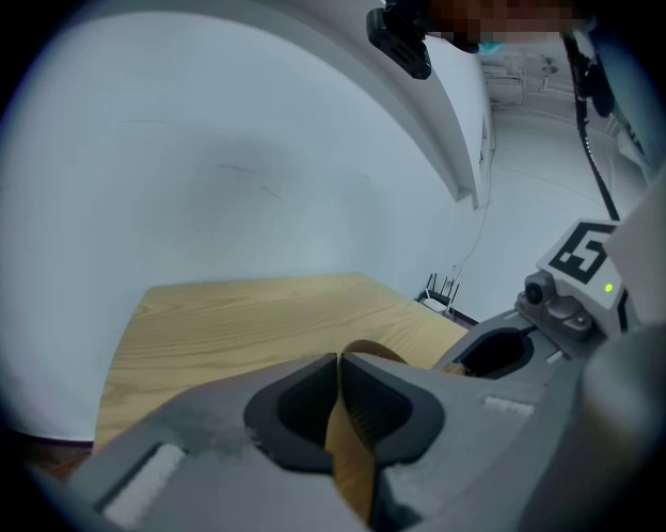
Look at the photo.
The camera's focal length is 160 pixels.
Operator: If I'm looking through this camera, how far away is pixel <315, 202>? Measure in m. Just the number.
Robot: 0.388
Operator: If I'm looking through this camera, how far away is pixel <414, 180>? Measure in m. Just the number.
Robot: 0.630
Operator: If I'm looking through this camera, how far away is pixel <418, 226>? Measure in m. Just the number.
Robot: 0.812
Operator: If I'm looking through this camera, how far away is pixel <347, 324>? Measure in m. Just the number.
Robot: 0.275
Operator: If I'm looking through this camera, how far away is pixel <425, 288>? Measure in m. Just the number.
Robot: 1.380
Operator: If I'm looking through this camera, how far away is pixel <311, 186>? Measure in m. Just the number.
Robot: 0.363
